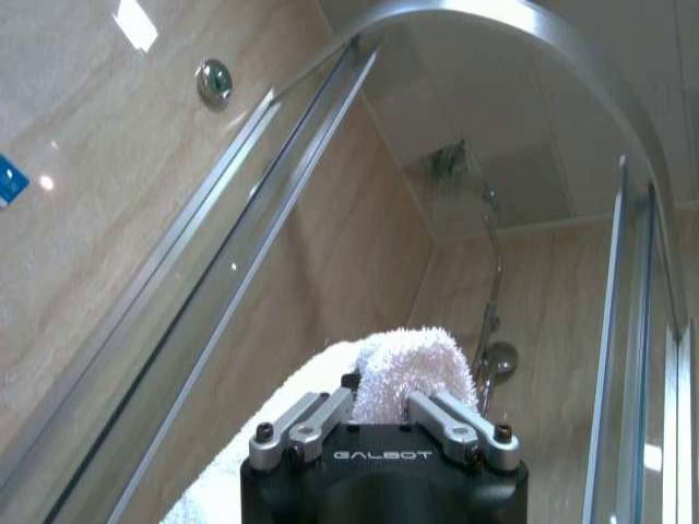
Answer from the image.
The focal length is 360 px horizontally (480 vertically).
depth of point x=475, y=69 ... 1.0 m
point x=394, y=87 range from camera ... 1.2 m
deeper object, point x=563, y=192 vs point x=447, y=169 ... Point x=447, y=169
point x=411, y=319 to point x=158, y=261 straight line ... 0.9 m
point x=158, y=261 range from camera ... 0.8 m
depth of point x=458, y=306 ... 1.2 m
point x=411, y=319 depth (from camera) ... 1.4 m
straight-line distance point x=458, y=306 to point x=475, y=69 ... 0.6 m
